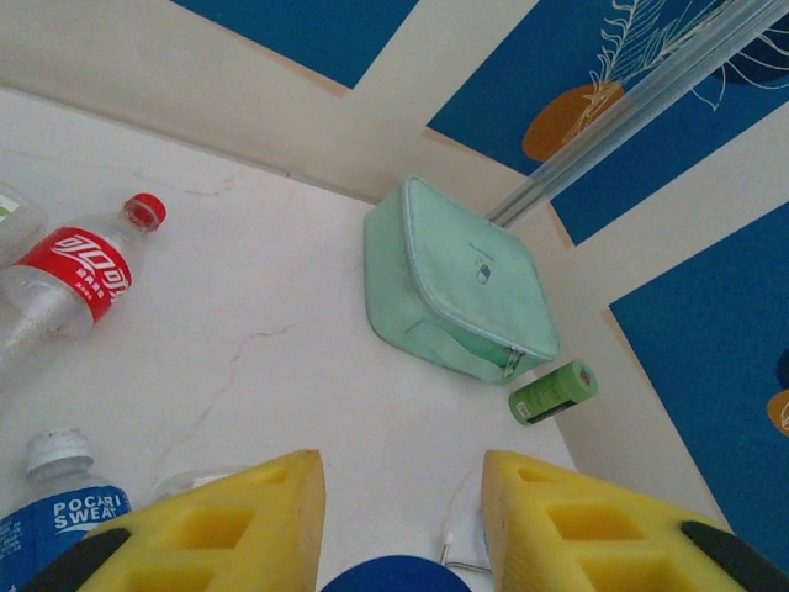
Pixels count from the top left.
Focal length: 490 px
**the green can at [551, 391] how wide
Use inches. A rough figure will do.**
I'd put it at 2 inches.

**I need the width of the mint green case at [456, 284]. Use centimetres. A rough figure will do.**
roughly 29 centimetres

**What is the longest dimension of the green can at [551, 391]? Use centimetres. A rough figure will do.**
It's 12 centimetres long.

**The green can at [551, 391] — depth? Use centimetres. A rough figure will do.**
Approximately 61 centimetres.

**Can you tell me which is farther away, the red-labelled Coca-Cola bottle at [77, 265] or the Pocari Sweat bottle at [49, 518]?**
I think the red-labelled Coca-Cola bottle.

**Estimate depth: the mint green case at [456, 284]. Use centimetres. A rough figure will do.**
Somewhere near 56 centimetres.

